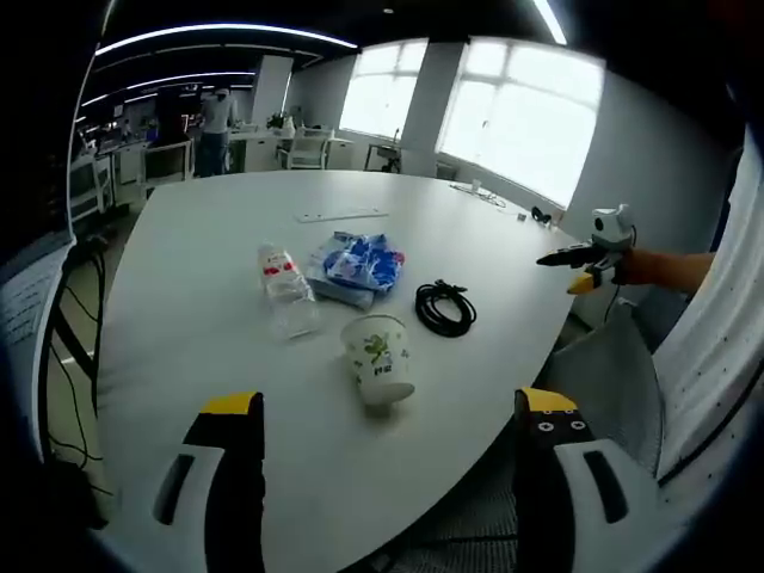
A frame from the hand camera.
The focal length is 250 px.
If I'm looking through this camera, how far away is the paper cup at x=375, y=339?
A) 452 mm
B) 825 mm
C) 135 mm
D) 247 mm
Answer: D
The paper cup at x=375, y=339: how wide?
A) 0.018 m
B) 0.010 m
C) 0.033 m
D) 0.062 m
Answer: D
